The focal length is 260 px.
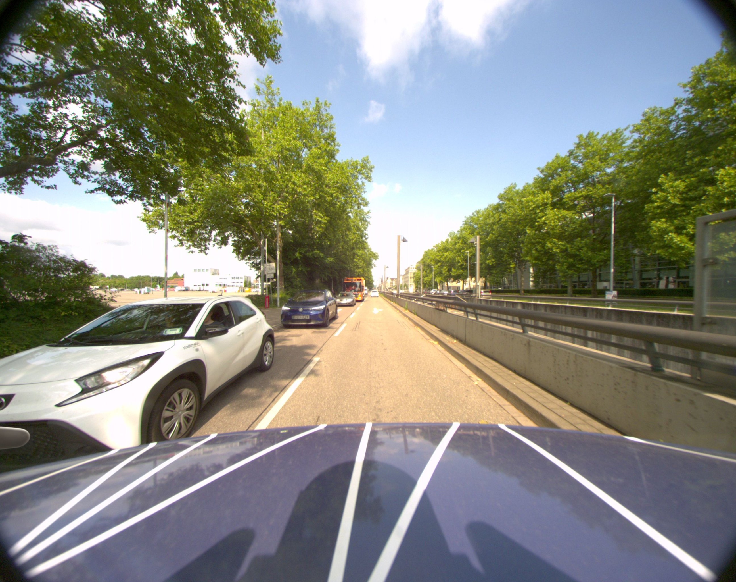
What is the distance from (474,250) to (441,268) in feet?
66.4

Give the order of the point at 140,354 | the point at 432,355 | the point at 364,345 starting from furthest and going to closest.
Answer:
the point at 364,345
the point at 432,355
the point at 140,354

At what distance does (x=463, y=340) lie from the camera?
6.43 meters

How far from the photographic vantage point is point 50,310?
6.80 meters

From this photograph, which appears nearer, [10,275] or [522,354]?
[522,354]

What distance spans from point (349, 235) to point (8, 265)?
1497 inches

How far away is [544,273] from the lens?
105ft

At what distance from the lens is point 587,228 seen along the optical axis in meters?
24.3

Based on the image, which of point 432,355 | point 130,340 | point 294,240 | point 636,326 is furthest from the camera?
point 294,240

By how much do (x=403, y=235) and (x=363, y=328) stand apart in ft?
50.0

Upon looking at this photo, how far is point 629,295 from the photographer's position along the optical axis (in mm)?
18291

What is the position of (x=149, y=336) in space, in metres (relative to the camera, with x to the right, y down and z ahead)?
(-3.53, 0.68, 4.15)

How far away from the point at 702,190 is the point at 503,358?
67.6ft

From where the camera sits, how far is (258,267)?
2642 cm

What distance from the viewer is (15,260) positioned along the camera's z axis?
6223 mm

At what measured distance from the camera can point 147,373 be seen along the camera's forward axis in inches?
96.8

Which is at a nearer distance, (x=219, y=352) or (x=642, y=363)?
(x=642, y=363)

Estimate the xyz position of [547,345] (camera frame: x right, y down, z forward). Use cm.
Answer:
(239, 68, 346)

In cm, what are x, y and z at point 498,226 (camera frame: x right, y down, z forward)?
(2099, -1101, 4208)

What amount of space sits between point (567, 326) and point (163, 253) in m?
18.7

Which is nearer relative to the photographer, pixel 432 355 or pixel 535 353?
pixel 535 353

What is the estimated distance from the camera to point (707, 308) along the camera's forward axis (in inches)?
313

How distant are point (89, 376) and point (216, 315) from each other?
1.71 m
